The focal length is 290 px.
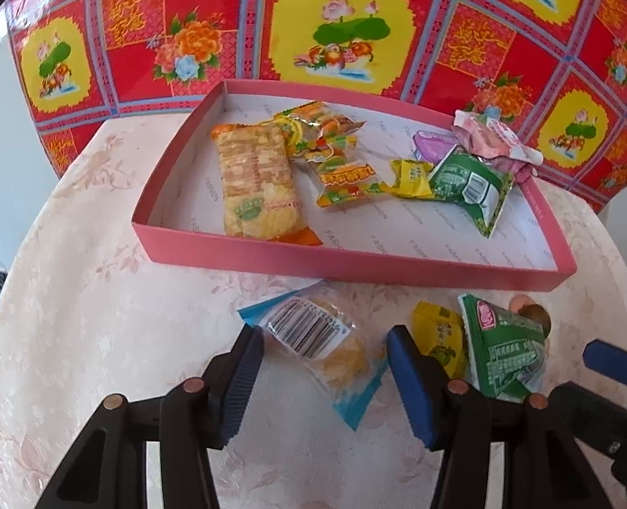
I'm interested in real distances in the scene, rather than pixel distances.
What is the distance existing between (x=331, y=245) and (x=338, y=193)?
30mm

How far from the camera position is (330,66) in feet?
0.664

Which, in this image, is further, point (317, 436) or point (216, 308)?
point (216, 308)

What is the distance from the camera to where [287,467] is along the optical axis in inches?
3.70

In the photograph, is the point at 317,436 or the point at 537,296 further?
the point at 537,296

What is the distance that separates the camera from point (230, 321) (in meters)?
0.128

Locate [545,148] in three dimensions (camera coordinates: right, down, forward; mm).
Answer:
(277, -128, 240)

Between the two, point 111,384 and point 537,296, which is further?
point 537,296

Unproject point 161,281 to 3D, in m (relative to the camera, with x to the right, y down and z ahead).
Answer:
(-0.079, 0.014, 0.133)

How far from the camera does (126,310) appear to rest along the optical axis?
0.399 feet

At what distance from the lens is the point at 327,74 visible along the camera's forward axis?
0.209m

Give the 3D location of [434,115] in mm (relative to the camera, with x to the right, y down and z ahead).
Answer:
(114, -133, 231)

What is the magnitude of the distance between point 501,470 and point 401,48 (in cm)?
30.2

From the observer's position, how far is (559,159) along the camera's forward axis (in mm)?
248

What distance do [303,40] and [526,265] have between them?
0.821 feet

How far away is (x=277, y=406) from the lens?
109 millimetres

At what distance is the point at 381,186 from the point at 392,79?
12.1 cm

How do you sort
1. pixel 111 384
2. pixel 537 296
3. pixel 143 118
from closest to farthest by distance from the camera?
pixel 111 384 → pixel 537 296 → pixel 143 118

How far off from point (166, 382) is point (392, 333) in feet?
0.332

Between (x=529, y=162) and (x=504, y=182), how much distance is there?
3.9 centimetres

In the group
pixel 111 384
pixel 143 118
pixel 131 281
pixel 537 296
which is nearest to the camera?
pixel 111 384

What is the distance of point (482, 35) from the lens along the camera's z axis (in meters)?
0.157

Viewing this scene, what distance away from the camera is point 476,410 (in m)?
0.061
